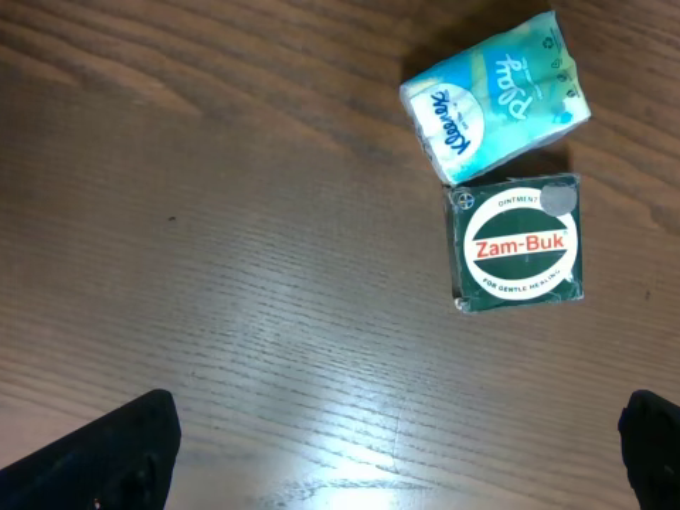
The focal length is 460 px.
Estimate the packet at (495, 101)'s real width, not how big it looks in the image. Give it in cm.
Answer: 5 centimeters.
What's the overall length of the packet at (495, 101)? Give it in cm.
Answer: 8 centimeters.
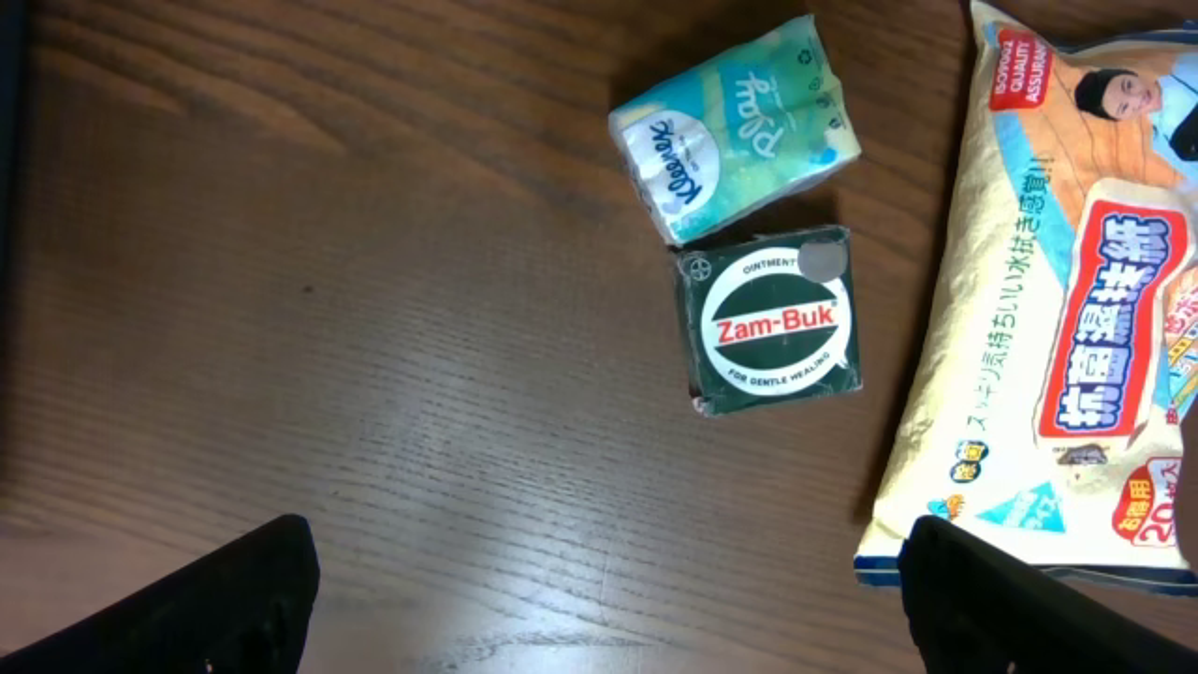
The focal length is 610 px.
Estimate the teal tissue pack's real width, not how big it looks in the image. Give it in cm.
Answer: 5 centimeters.
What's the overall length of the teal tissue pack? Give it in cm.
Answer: 8 centimeters.
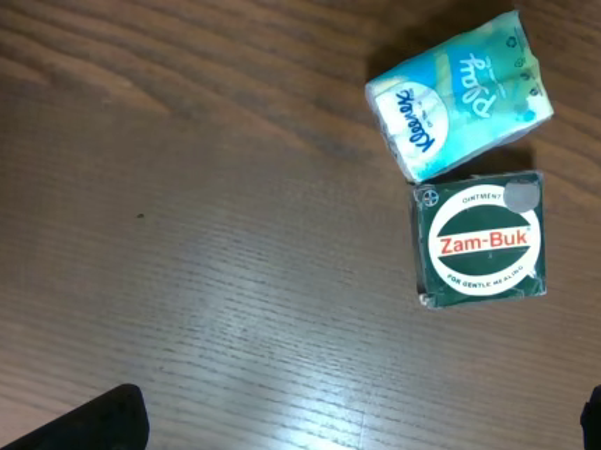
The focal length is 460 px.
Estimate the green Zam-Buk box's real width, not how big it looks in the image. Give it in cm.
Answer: 6 centimeters.
